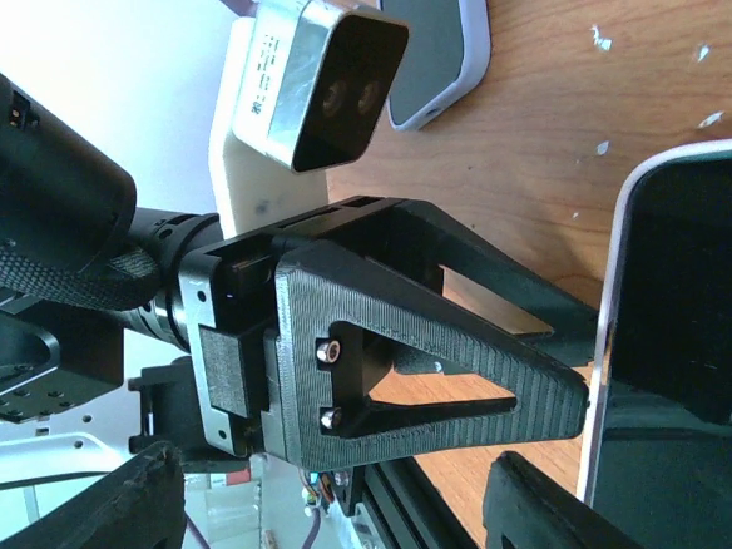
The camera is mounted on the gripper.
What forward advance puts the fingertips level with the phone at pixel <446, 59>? about 155 mm
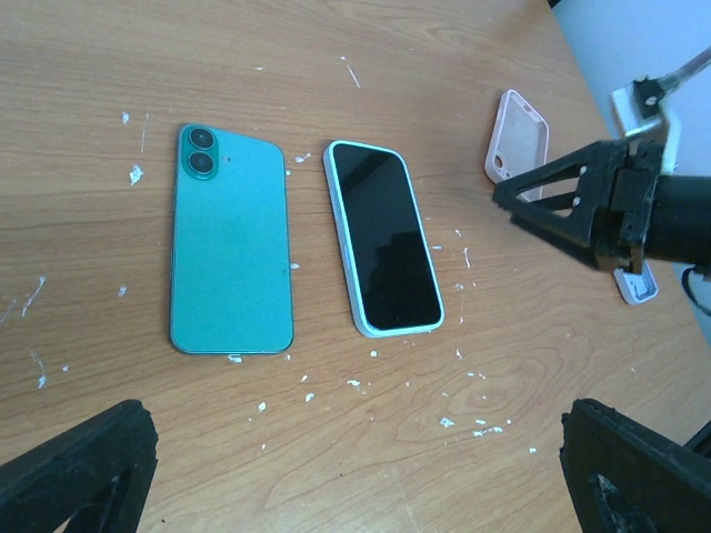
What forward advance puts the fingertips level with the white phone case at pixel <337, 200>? about 232 mm
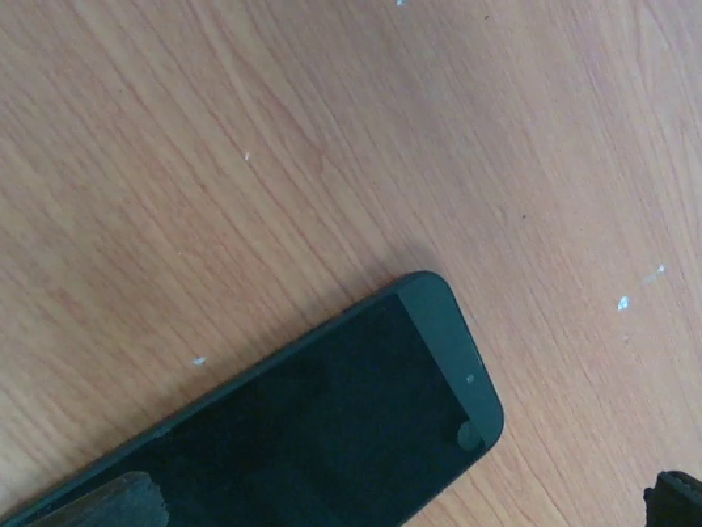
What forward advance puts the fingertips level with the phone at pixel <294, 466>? about 45 mm
